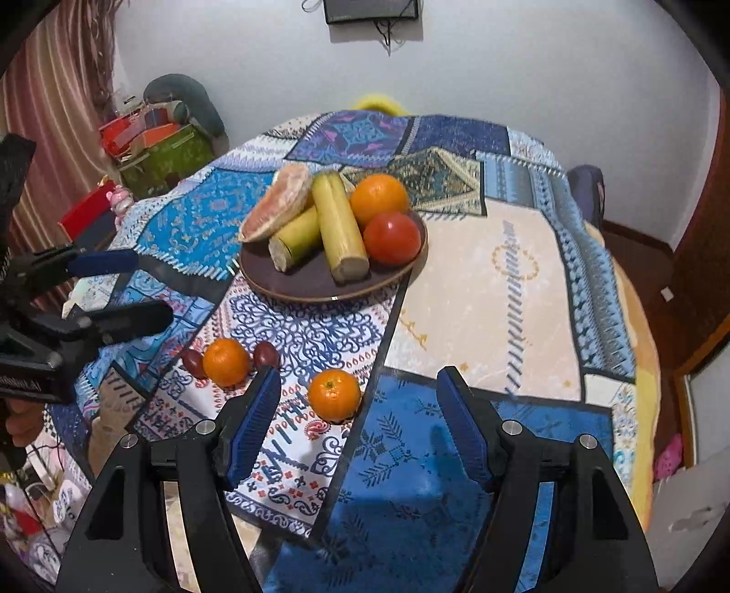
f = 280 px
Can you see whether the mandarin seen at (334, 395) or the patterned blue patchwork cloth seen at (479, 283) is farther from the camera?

Between the mandarin seen at (334, 395) and the patterned blue patchwork cloth seen at (479, 283), the greater distance from the camera belongs to the patterned blue patchwork cloth.

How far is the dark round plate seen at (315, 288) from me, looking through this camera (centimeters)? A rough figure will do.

The estimated depth of the dark round plate seen at (315, 288) from the camera is 25 centimeters.

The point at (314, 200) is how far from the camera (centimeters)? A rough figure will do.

By my estimate, the point at (314, 200) is 26 centimeters from the camera.

